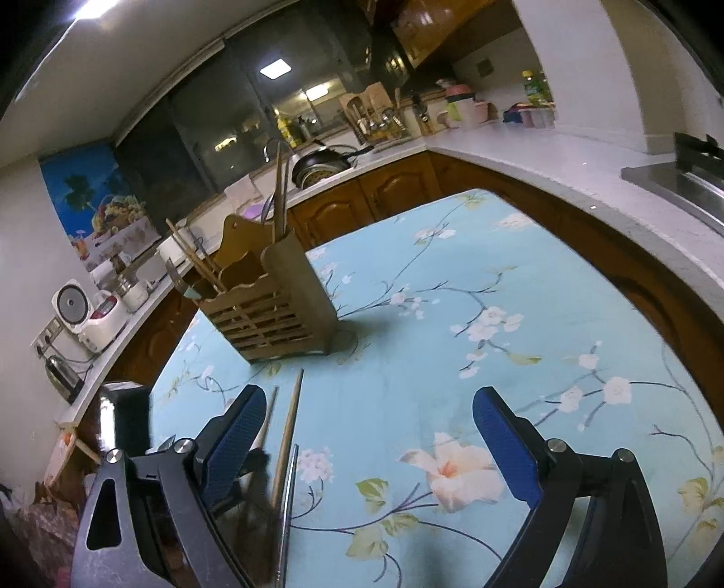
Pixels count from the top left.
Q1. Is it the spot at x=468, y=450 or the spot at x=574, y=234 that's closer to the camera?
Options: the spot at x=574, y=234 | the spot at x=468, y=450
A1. the spot at x=468, y=450

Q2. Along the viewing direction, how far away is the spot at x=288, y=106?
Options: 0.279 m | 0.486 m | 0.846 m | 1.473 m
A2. 1.473 m

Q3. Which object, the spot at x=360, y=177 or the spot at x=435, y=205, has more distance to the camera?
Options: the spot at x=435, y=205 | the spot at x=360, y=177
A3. the spot at x=360, y=177

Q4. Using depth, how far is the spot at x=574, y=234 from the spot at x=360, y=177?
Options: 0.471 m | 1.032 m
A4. 1.032 m

